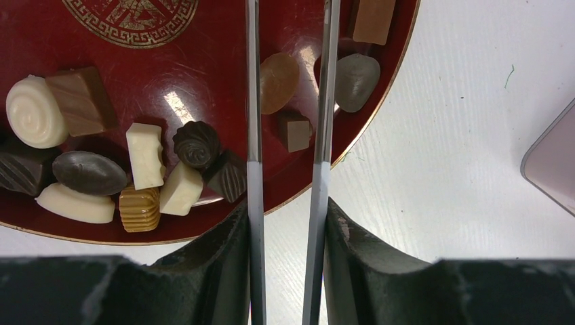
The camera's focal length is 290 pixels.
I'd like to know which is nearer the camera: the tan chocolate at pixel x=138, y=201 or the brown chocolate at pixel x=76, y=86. the brown chocolate
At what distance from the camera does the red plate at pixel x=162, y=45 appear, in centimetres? 16.2 centimetres
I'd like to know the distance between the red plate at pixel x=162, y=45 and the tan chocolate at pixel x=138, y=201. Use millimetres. 91 millimetres
